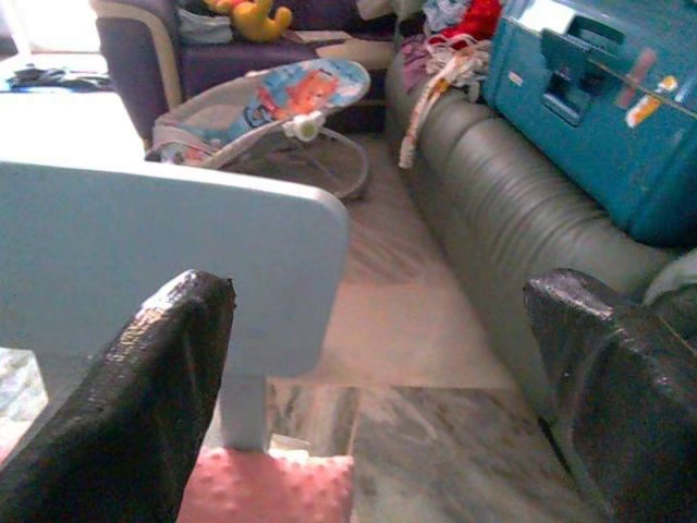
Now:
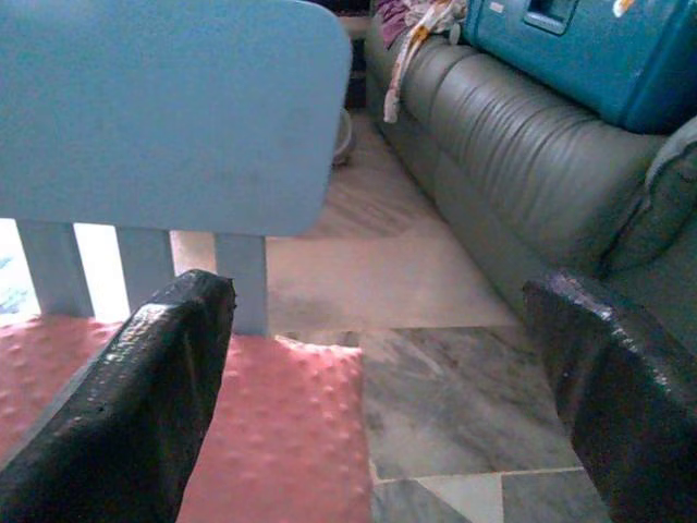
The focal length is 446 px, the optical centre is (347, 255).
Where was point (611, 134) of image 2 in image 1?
[617, 240]
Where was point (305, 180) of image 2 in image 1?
[306, 338]
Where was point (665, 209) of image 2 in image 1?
hidden
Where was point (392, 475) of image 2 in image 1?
out of view
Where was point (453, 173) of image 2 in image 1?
[463, 235]
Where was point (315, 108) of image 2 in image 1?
[318, 286]
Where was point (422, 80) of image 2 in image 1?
[438, 133]
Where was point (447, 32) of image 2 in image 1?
[466, 87]
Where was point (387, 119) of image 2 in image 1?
[402, 165]
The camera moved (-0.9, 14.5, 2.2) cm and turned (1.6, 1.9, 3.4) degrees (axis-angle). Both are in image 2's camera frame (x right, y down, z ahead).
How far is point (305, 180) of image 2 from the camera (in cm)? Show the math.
Same point in image 1: (306, 338)
Lens distortion: small
Corrected for the turn = (306, 338) rotated by (-1.6, -1.9, -3.4) degrees = (296, 354)
Disparity in y = 354 - 180 = 174 px
Pixels from centre = 354 - 255 = 99 px
Depth = (focal length * move down - pixels from centre * move ahead) / disparity = (446 * 14.5 - 99 * 2.2) / 174 = (6467 - 217.8) / 174 = 6249.2 / 174 = 35.9 cm
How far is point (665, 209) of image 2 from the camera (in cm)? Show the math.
Same point in image 1: hidden, so can't triangulate
Estimated depth ~ 54.0 cm
